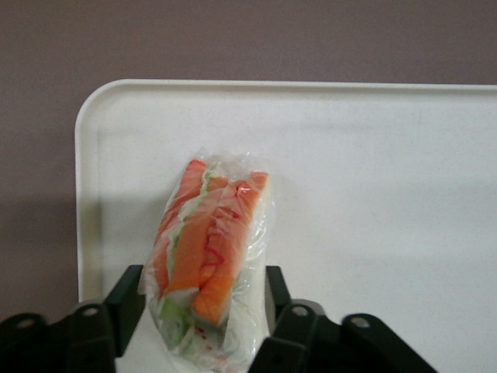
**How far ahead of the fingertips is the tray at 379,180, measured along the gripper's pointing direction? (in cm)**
About 7.1 cm.

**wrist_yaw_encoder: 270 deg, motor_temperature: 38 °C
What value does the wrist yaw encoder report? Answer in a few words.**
270 degrees

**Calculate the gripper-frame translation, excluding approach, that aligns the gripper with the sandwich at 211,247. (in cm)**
Move 0.4 cm to the right and 2.7 cm up.

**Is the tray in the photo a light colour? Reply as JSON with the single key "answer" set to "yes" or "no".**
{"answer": "yes"}

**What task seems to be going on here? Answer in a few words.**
Picking or placing wrapped food

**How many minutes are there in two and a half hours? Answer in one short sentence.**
There are 150 minutes in two and a half hours.

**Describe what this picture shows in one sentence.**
A black two-fingered gripper is positioned around a plastic-wrapped food item with orange-red strips and a bit of green, over a white tray on a brownish surface.

